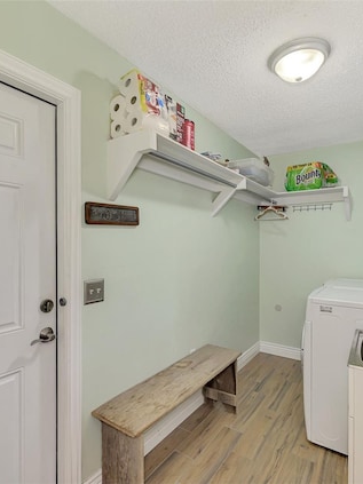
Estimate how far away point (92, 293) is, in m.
1.502
